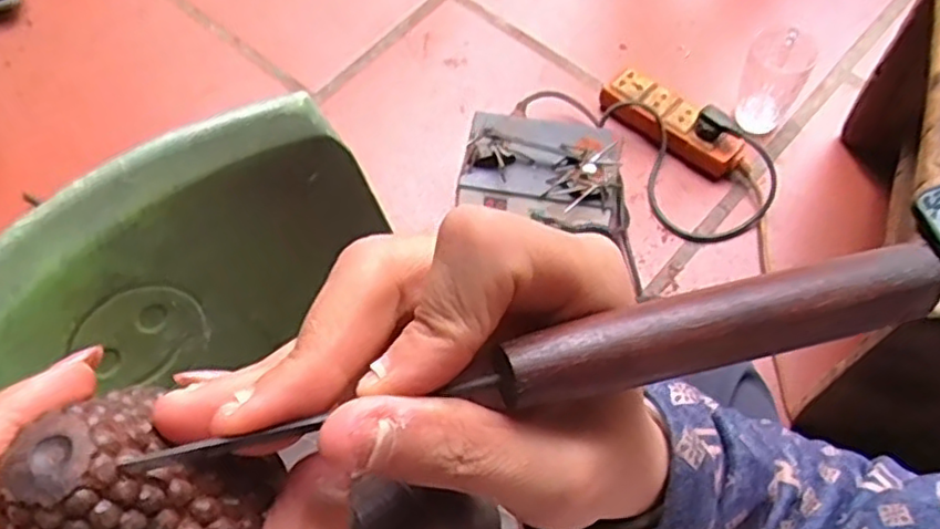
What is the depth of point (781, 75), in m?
0.871
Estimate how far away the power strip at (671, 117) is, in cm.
90.9
